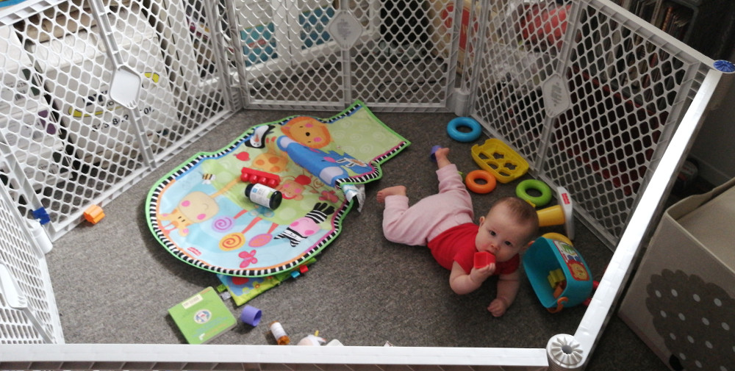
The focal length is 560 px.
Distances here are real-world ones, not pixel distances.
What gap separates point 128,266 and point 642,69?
162 cm

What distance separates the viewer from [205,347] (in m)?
0.65

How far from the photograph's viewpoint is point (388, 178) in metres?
1.92

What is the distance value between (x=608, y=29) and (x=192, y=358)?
4.54ft

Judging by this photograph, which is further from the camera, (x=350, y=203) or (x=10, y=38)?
(x=350, y=203)

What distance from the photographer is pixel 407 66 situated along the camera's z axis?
2.42 meters

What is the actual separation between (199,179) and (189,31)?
1.64 ft

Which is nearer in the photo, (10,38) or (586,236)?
(10,38)

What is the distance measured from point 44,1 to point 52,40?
0.47 feet

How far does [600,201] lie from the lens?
5.45 feet

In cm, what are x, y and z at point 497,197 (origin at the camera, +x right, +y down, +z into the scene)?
(43, 4, 184)

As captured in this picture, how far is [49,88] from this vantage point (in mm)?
1604

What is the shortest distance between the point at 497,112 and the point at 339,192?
0.67 m

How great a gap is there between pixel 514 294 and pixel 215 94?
1297 millimetres

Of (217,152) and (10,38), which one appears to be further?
(217,152)

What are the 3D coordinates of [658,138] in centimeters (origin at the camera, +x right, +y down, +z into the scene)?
(77, -13, 148)

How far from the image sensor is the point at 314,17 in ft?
7.02

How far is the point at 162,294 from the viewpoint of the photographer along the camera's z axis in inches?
61.4

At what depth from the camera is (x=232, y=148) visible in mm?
1986

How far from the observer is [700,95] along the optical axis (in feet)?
3.68

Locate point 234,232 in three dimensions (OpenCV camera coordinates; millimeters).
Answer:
(-404, 143, 1697)
